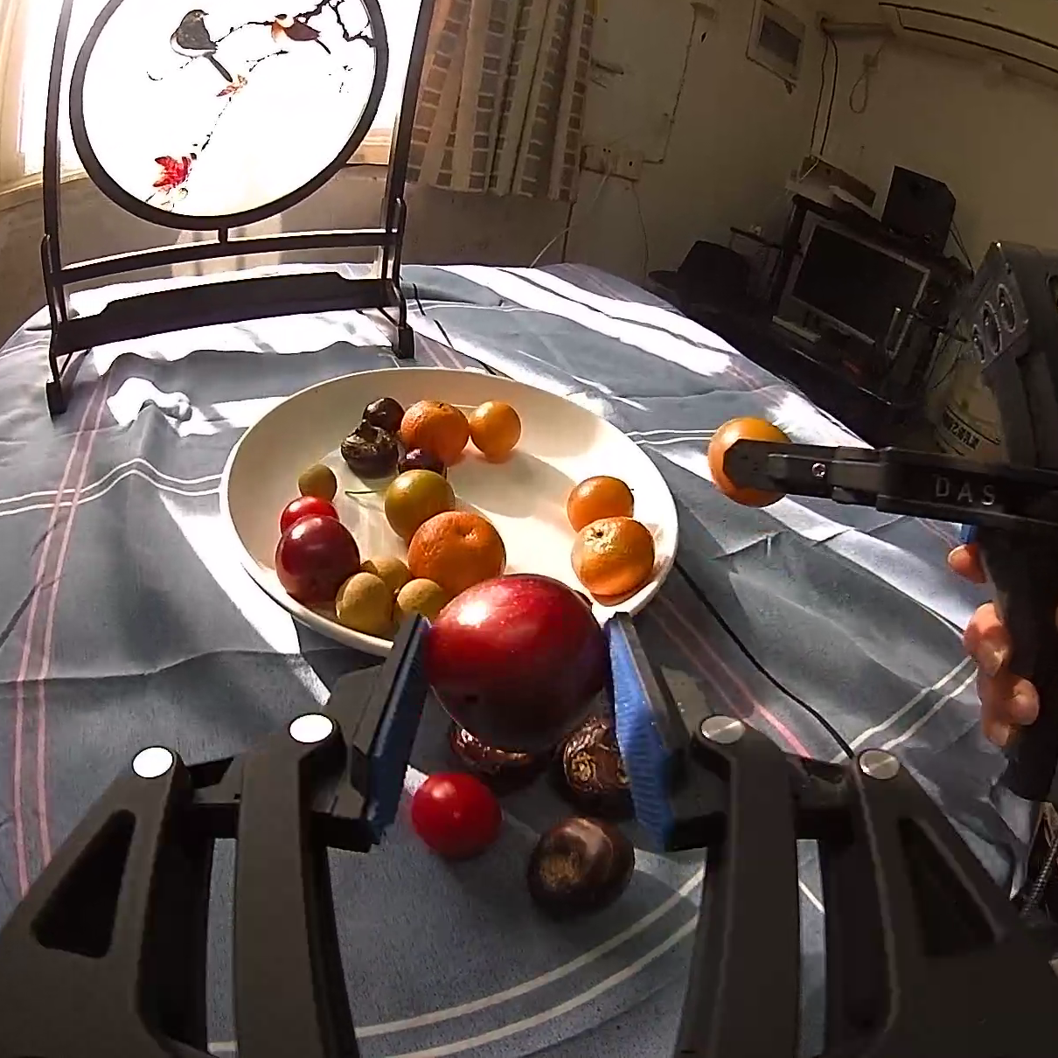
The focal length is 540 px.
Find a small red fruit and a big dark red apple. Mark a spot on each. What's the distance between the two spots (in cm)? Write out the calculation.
Small red fruit: at (454, 812), depth ≈ 15.7 cm
Big dark red apple: at (515, 651), depth ≈ 10.6 cm
Gap across the image ≈ 7.7 cm
Depth gap = 15.7 − 10.6 = 5.1 cm
Distance = √(gap across the image² + depth gap²) = √(7.7² + 5.1²) = 9.2 cm
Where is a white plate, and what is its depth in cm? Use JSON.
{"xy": [608, 438], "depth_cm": 36.8}
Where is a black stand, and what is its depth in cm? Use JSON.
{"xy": [226, 87], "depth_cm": 31.6}
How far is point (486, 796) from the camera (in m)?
0.164
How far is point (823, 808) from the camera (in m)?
0.061
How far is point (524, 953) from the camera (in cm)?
13.6
